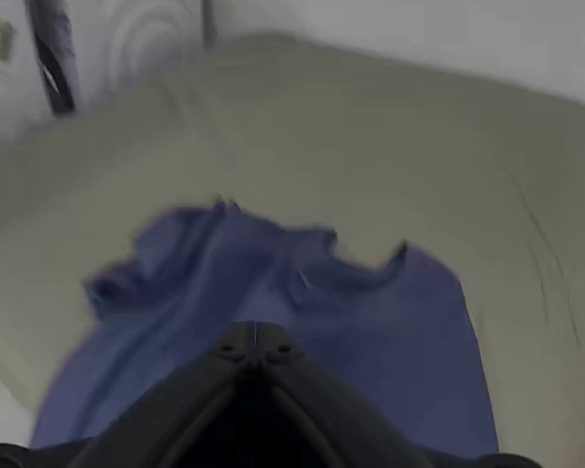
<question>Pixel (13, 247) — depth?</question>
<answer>Approximately 368mm</answer>
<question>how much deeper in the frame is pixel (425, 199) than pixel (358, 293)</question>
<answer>Approximately 111mm</answer>
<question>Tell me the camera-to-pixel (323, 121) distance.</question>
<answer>Approximately 626mm</answer>
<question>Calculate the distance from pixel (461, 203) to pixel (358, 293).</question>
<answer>Approximately 215mm</answer>
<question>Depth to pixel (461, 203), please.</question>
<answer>Approximately 470mm</answer>
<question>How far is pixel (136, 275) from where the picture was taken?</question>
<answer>Approximately 358mm</answer>
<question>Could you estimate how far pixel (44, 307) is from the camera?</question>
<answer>Approximately 321mm</answer>
